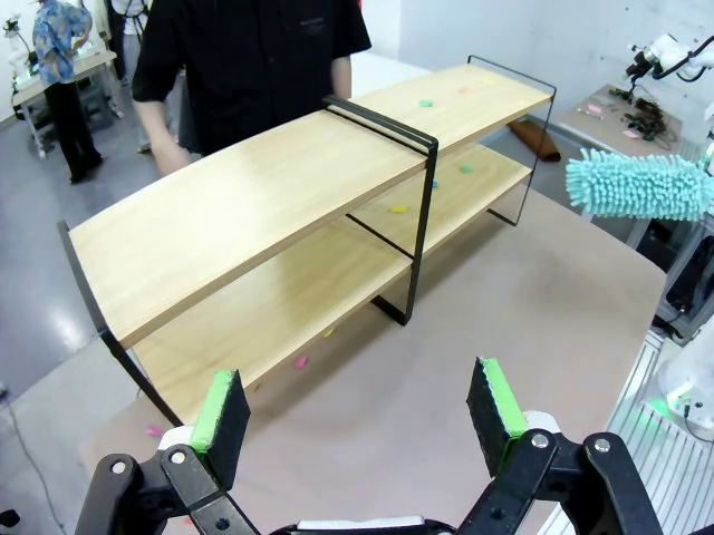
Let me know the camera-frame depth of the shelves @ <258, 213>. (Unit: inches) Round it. Roughly 15 inches.
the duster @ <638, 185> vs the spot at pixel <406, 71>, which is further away Farther: the spot at pixel <406, 71>
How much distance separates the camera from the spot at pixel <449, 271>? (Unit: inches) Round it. Depth: 32 inches.
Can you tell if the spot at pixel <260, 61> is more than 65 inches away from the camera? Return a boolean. False
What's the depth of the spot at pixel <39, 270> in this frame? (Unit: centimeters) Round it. About 192 centimeters.
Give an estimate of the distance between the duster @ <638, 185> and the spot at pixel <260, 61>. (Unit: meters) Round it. About 0.77 meters apart.
